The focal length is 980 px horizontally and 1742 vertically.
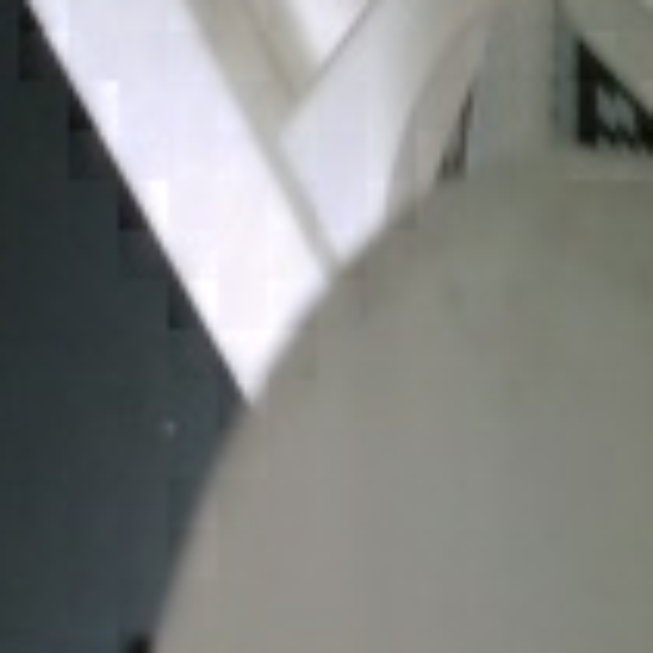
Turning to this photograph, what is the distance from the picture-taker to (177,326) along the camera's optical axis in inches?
8.49

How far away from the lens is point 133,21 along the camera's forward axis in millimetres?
170

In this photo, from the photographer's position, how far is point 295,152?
141 mm

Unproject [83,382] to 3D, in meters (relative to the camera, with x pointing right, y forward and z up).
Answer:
(-0.051, 0.222, -0.006)

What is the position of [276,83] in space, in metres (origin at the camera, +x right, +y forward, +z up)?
(-0.009, 0.187, 0.026)

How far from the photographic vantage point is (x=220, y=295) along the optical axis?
0.18 m

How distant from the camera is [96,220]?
0.21 m

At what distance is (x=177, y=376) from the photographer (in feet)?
0.72

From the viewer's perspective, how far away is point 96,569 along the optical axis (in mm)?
234

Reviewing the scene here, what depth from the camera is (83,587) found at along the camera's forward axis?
0.23 metres

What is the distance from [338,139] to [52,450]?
0.362ft

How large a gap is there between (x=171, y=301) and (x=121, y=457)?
25mm

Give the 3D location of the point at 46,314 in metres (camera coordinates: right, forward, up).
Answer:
(-0.058, 0.219, 0.002)

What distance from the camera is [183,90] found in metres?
0.17
